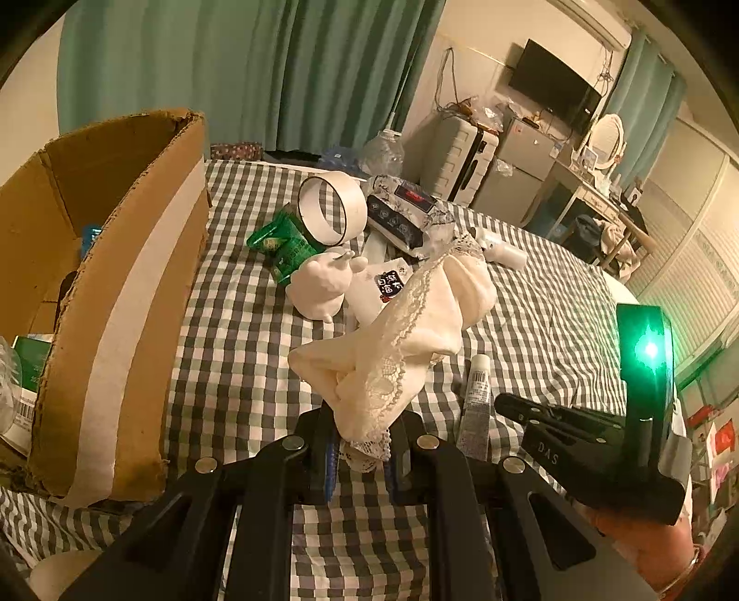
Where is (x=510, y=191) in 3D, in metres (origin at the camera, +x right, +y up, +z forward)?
(0.940, 0.767, 1.451)

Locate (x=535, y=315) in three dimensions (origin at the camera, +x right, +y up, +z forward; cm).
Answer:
(23.9, 0.1, 33.1)

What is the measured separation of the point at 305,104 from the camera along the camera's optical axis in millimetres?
1500

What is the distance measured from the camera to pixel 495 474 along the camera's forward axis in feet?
0.209

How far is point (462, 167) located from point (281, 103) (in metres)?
1.236

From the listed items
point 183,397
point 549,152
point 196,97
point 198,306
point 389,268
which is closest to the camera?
point 183,397

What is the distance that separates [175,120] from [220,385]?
22.4 centimetres

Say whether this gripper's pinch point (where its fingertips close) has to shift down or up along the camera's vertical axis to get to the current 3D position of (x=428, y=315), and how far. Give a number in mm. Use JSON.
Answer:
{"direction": "up", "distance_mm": 35}

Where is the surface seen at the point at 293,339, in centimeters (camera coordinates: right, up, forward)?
(-5.4, -2.0, 23.2)

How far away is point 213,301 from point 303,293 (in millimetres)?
87

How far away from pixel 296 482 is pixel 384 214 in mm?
312

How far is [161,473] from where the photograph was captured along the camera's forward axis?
0.423ft

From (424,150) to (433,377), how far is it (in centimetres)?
189.7

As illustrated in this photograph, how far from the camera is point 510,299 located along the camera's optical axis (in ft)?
1.067

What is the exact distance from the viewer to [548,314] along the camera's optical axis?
1.105 ft

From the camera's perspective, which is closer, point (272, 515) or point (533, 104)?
point (272, 515)

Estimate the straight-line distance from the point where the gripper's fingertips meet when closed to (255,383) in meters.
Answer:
0.108

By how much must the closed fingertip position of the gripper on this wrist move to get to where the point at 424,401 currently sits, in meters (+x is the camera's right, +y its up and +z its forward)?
(0.058, -0.038, 0.101)

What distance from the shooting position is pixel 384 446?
80 millimetres

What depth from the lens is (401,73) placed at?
1.296 meters

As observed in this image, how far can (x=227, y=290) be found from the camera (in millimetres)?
243

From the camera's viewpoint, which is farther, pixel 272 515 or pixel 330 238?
pixel 330 238

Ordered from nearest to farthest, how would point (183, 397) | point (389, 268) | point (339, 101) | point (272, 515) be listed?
point (272, 515) → point (183, 397) → point (389, 268) → point (339, 101)

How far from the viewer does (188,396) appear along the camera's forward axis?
0.603ft

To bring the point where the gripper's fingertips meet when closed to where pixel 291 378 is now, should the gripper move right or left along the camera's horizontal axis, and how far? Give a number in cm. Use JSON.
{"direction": "left", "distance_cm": 5.1}

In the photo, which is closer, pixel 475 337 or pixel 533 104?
pixel 475 337

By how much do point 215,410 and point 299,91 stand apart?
78.45 inches
